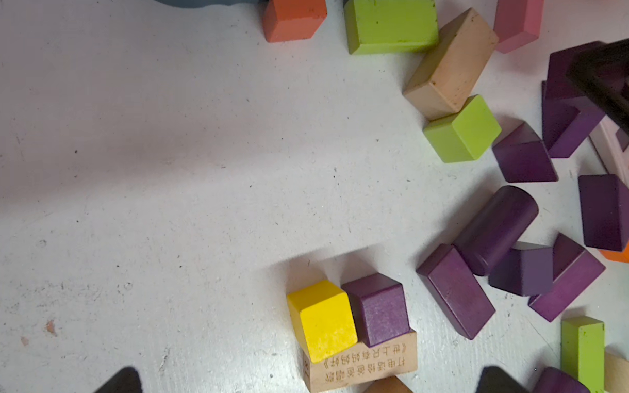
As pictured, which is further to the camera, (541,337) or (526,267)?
(541,337)

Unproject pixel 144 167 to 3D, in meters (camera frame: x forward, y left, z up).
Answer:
(0.186, 0.093, 0.015)

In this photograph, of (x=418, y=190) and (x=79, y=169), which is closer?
(x=79, y=169)

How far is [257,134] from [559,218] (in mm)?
253

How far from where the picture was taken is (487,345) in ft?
0.87

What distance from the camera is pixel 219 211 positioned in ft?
0.65

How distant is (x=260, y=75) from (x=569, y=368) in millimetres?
317

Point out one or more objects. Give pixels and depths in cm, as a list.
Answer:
- yellow cube (319, 316): 18.9 cm
- purple cube (379, 309): 20.1 cm

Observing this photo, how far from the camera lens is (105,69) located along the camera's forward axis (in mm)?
179

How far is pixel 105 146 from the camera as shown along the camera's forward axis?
18.0 cm

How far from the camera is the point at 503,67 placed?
0.26 metres

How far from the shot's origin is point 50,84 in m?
0.17

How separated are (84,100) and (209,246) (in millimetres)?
96

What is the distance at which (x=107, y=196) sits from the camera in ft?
0.59

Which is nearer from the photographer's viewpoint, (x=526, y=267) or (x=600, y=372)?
(x=526, y=267)

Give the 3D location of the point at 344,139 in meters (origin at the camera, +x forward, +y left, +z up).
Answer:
(0.224, -0.019, 0.035)

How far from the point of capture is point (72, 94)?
0.572ft

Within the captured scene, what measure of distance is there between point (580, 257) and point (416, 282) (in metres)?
0.13
